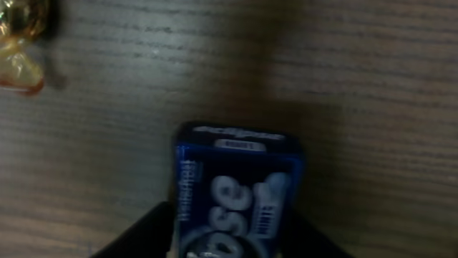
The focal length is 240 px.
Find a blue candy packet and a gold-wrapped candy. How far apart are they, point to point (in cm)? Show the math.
Blue candy packet: at (239, 164), depth ≈ 7.0 cm
Gold-wrapped candy: at (23, 13), depth ≈ 7.3 cm
Gap in the image plane ≈ 8.2 cm
Depth gap = 7.3 - 7.0 = 0.3 cm
Straight-line distance = √(gap in the image plane² + depth gap²) = √(8.2² + 0.3²) = 8.2 cm
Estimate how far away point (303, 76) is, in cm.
8.2
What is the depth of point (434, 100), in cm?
8.3
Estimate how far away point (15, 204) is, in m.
0.106
